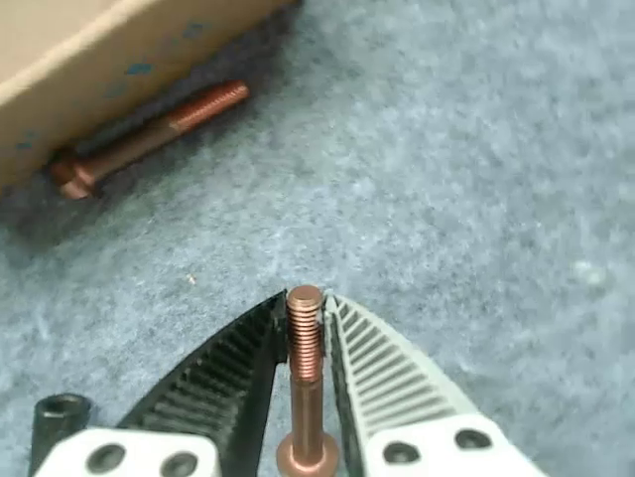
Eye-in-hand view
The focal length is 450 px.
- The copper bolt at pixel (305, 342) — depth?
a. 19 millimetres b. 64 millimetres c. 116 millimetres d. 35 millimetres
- c
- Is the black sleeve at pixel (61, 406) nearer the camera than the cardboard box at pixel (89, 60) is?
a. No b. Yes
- a
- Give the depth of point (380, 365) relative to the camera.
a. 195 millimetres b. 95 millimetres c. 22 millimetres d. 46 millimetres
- b
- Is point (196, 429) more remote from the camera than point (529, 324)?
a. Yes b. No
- b
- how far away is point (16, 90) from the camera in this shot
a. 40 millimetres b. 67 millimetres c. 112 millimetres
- c
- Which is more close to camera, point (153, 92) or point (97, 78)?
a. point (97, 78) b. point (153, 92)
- a
